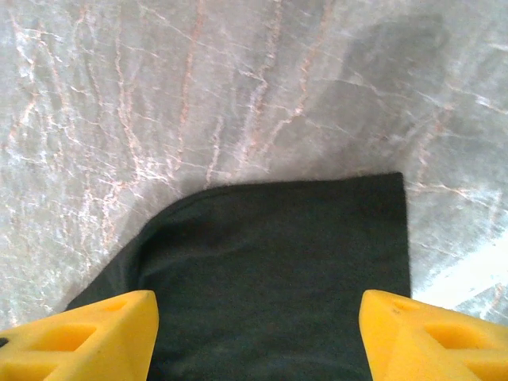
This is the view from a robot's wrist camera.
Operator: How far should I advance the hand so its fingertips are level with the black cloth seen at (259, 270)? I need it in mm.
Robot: Approx. 46 mm
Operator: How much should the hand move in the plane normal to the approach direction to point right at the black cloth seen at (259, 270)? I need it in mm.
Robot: Right by 1 mm, down by 26 mm
